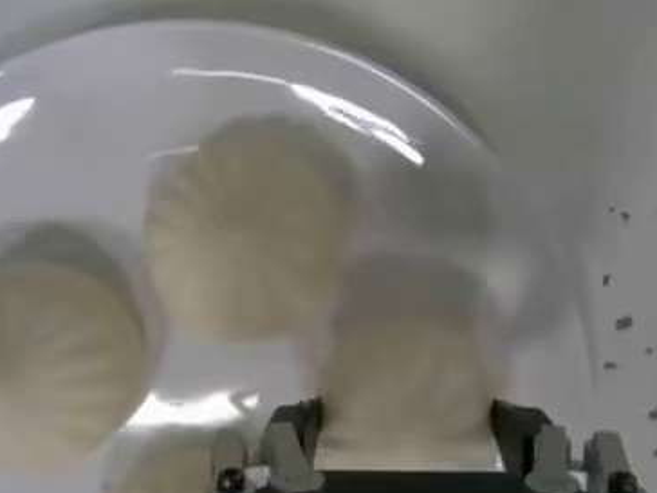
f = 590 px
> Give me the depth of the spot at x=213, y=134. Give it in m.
The camera is 0.249 m from the spot at x=213, y=134.
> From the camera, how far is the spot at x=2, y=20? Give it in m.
It's 0.263 m away.
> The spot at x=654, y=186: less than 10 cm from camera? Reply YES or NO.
NO
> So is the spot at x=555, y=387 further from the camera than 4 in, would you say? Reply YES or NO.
YES
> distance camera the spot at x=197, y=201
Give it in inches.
I'd estimate 8.7 in.
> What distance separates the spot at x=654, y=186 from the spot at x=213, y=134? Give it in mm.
200 mm
